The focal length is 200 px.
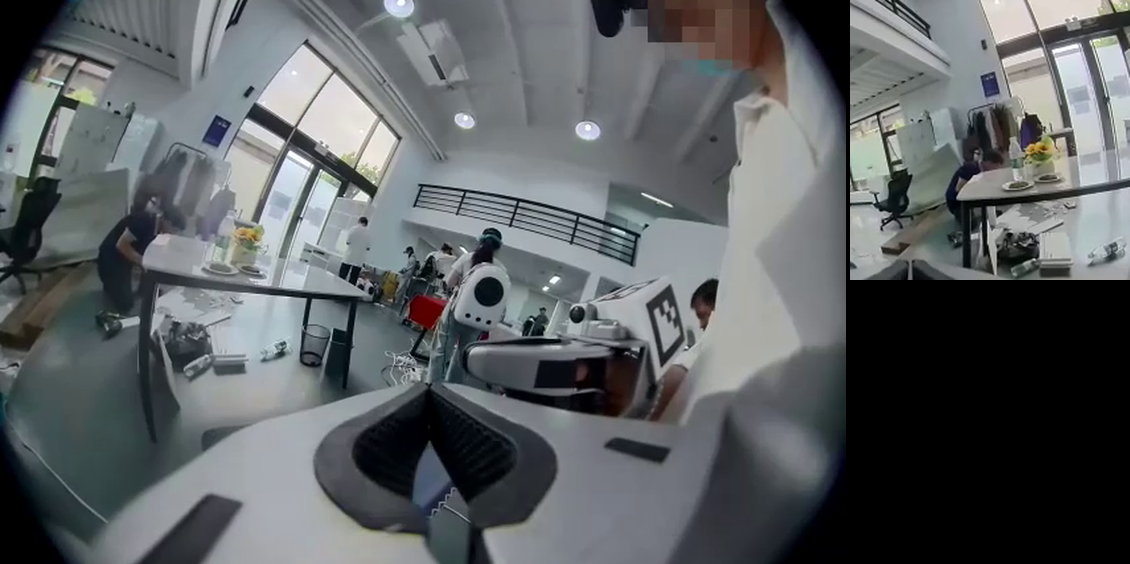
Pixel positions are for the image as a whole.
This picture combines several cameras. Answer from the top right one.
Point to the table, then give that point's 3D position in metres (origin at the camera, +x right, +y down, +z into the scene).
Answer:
(1087,174), at (0.477, 0.154, 1.018)

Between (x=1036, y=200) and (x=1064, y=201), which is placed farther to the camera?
(x=1064, y=201)

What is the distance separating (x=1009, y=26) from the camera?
435.9 centimetres

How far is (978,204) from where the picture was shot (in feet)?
3.20

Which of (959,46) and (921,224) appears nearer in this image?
(921,224)

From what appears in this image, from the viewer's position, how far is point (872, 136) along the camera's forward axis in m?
4.92

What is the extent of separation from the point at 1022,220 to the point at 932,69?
2.92m

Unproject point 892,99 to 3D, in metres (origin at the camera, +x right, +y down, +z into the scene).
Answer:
(-2.315, -1.072, 4.577)

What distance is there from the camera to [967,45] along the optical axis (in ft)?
14.00

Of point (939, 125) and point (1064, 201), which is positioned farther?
point (939, 125)

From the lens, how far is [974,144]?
3.94 m

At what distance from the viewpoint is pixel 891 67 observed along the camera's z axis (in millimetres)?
3490

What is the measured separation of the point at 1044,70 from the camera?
14.356ft

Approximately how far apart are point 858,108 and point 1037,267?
5472 mm

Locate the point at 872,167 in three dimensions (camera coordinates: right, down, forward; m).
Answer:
(-3.203, 0.747, 4.933)

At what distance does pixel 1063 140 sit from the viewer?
13.869ft

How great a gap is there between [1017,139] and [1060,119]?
1136 millimetres

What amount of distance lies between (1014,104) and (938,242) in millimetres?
2775
